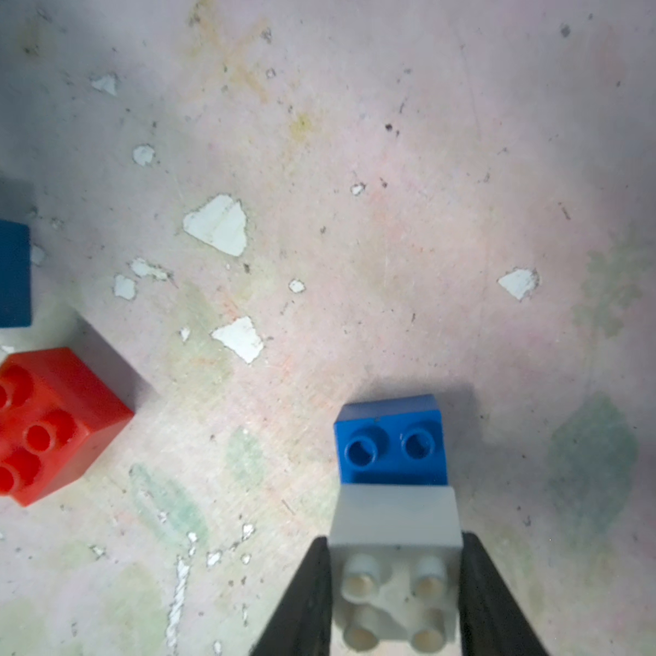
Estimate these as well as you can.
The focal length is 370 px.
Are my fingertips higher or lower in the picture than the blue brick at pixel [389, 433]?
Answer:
lower
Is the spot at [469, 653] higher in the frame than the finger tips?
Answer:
no
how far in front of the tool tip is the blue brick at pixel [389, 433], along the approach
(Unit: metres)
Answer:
0.021 m
